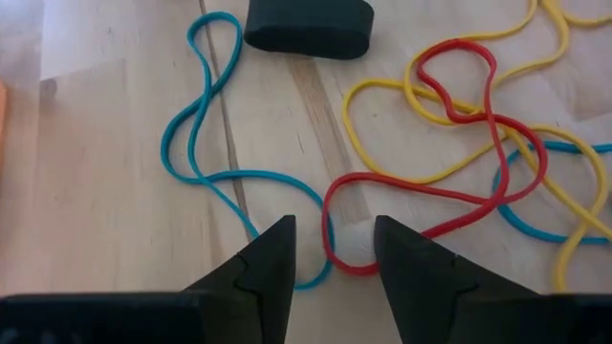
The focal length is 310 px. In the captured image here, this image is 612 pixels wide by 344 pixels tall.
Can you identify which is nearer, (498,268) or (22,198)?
(498,268)

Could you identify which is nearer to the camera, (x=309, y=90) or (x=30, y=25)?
(x=309, y=90)

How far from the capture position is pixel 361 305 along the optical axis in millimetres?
103

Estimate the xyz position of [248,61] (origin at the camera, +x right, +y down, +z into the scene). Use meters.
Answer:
(-0.028, -0.052, 0.143)

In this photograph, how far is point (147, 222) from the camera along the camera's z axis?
12.0 centimetres

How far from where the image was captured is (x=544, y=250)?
10.3 cm

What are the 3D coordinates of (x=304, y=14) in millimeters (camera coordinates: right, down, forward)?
(-2, -65, 125)

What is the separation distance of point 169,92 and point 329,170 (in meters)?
0.083

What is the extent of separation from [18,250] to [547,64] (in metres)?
0.227

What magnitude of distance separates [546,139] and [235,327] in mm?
129

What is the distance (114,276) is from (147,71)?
93 mm

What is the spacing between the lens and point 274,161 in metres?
0.124

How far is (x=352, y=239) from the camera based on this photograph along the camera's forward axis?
110 millimetres

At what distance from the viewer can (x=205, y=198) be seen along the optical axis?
0.397ft

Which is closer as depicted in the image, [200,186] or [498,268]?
[498,268]

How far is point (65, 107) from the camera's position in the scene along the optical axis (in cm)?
14.3

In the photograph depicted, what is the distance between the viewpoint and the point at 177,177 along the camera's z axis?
12.4cm
